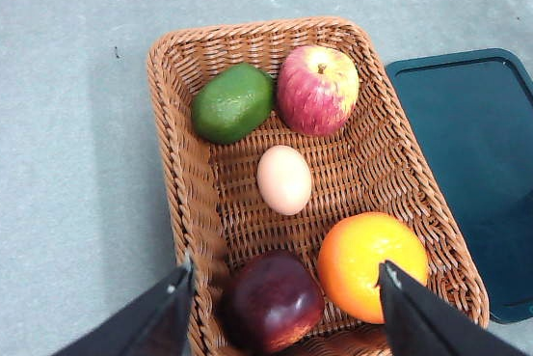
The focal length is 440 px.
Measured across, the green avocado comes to 5.3 centimetres.
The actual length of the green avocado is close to 7.9 centimetres.
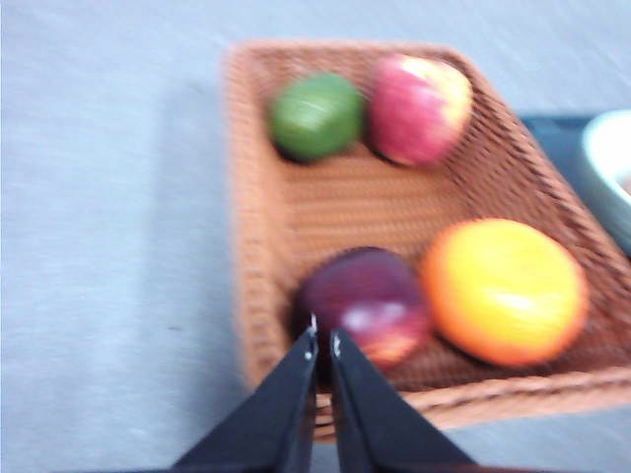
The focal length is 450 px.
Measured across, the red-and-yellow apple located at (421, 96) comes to 7.1 centimetres.
